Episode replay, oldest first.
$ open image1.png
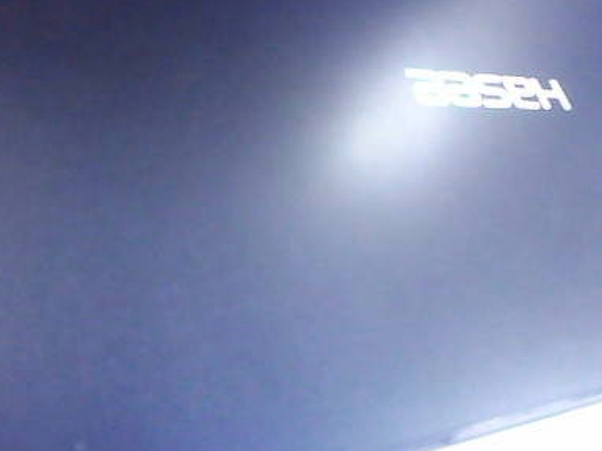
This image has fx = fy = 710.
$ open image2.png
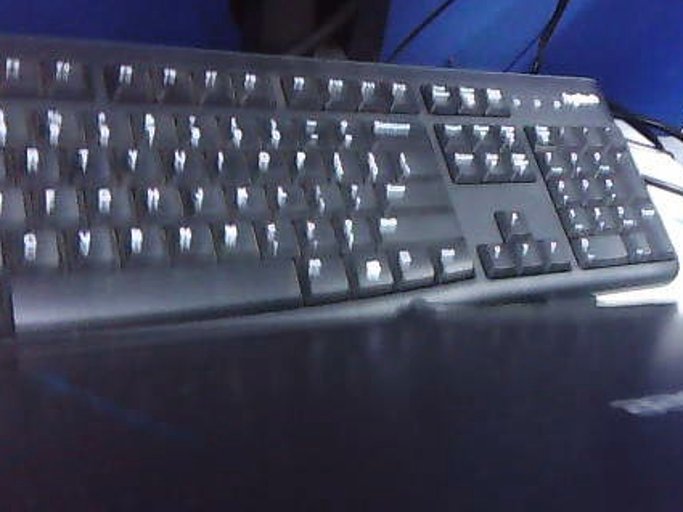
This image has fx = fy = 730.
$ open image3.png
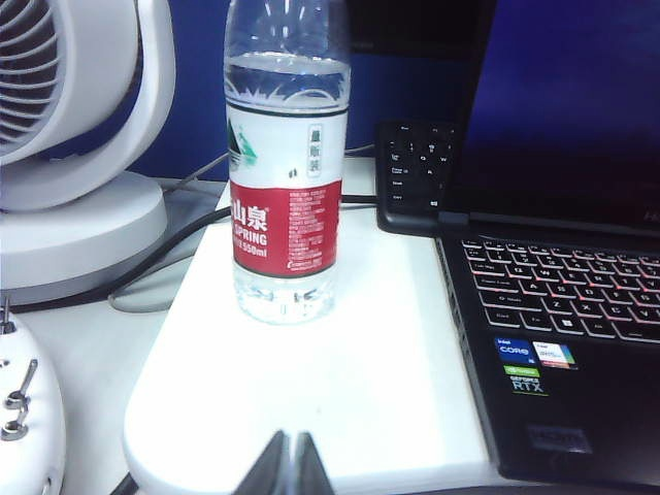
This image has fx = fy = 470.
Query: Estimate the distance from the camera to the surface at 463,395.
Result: 23.9 cm
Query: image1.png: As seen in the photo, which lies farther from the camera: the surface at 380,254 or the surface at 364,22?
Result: the surface at 364,22
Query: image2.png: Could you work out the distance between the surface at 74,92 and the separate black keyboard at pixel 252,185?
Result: 8.3 cm
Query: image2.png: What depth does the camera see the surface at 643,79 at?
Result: 69.4 cm
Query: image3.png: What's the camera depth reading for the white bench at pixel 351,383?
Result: 24.1 cm
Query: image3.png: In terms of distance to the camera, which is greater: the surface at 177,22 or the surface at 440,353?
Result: the surface at 177,22
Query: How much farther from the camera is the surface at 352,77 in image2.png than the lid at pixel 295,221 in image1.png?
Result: 27.2 cm
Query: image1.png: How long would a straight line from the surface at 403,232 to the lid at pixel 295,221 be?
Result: 2.1 cm
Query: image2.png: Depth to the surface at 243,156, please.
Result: 34.3 cm
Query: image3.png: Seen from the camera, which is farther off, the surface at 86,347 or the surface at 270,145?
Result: the surface at 86,347
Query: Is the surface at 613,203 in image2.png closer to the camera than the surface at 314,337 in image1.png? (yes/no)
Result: no
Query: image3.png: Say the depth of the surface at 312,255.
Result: 26.1 cm
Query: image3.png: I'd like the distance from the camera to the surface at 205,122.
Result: 58.1 cm
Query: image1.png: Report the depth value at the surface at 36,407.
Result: 9.1 cm
